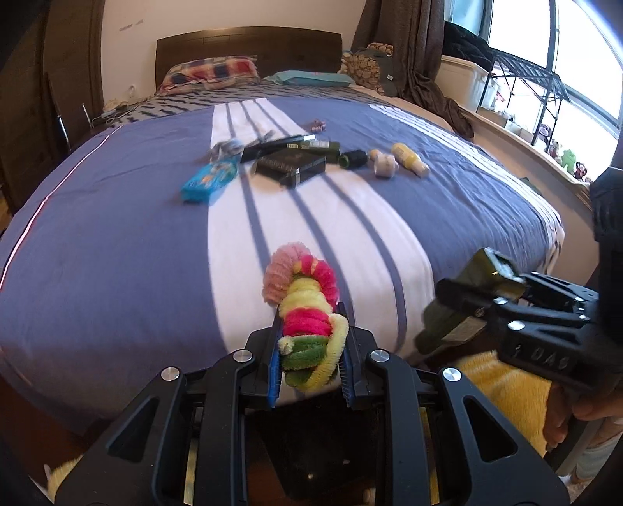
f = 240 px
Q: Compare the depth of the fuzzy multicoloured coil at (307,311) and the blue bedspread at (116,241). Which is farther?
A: The blue bedspread is deeper.
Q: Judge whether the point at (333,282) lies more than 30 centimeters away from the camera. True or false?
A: False.
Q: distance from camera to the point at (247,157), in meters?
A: It's roughly 0.338 meters from the lens.
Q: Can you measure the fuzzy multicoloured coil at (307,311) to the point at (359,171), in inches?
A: Straight line: 11.3 inches.
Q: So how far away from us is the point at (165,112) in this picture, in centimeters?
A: About 73.7 centimeters from the camera.
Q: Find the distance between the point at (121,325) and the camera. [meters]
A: That's 0.144 meters.
